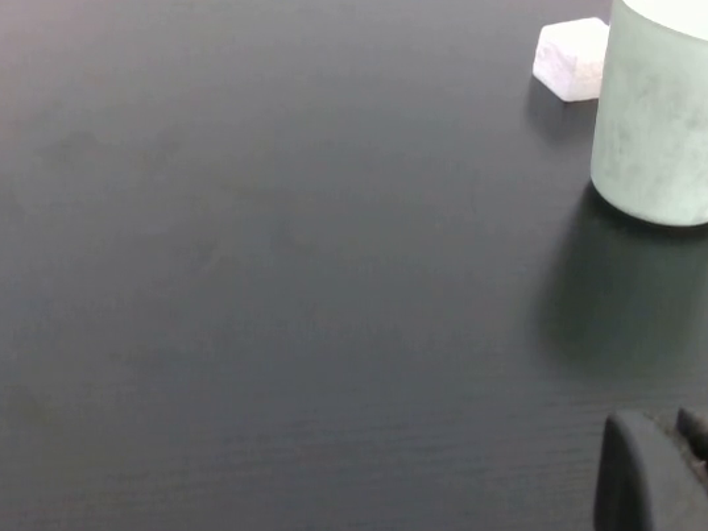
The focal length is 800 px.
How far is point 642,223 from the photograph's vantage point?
331 mm

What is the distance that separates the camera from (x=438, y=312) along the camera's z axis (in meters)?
0.282

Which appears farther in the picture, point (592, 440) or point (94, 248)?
point (94, 248)

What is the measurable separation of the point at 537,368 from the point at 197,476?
0.372ft

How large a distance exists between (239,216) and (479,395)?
0.409 feet

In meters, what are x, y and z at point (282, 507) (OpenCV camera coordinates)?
(-0.019, 0.066, 0.218)

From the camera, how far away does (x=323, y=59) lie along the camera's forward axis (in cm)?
43.6

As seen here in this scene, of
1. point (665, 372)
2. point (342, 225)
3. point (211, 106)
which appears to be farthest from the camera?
point (211, 106)

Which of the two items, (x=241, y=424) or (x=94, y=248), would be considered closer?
(x=241, y=424)

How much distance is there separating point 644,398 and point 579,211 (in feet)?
0.337

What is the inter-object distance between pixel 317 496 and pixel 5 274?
0.470 ft

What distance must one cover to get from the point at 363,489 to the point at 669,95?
18.1 centimetres

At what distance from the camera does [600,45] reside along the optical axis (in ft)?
1.320

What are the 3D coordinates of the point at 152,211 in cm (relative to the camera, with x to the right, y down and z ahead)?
(-8.0, -2.2, 32.0)

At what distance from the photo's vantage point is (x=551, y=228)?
0.325 metres

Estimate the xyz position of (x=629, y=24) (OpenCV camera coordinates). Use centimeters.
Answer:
(10.0, -8.8, 29.1)

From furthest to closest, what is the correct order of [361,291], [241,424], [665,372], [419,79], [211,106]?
[419,79] > [211,106] > [361,291] > [665,372] > [241,424]

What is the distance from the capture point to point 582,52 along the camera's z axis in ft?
1.305

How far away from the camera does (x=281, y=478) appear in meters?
0.225

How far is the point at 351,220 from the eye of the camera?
0.322 metres

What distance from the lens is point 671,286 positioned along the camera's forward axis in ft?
0.984

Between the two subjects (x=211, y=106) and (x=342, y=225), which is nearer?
(x=342, y=225)

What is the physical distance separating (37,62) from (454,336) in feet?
0.898
